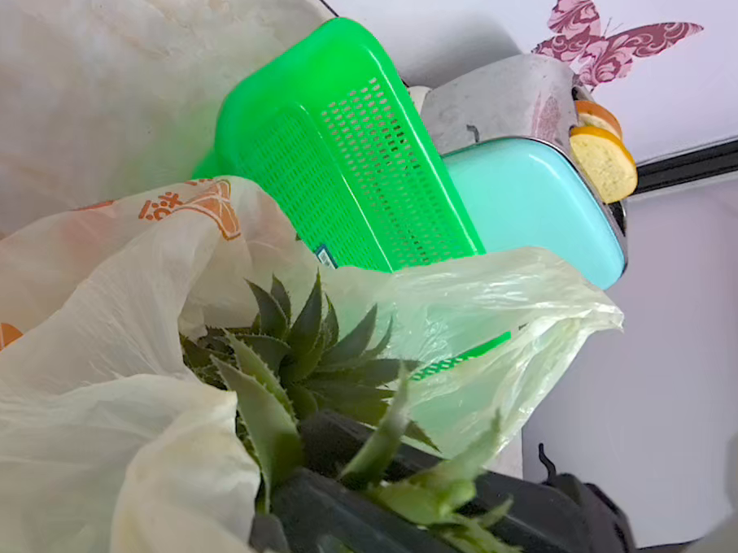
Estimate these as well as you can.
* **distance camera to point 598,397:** 90.6 centimetres
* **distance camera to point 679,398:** 85.3 centimetres
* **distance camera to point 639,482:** 84.4 centimetres
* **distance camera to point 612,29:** 74.8 centimetres
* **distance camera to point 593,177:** 64.6 centimetres
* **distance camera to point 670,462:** 83.1 centimetres
